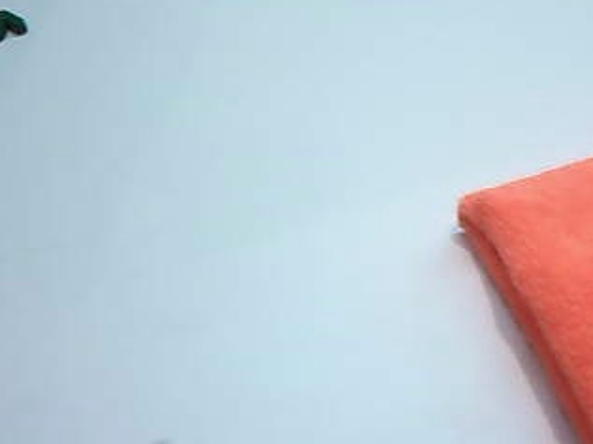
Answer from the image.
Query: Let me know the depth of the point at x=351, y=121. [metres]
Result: In camera coordinates, the point at x=351, y=121 has a depth of 0.367 meters.
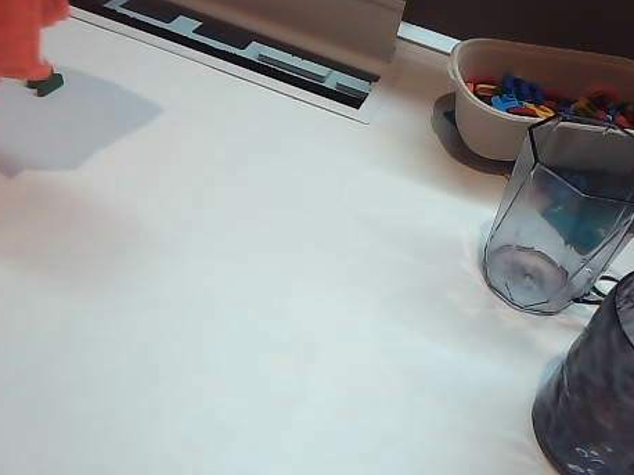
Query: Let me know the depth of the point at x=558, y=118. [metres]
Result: In camera coordinates, the point at x=558, y=118 has a depth of 0.373 meters.
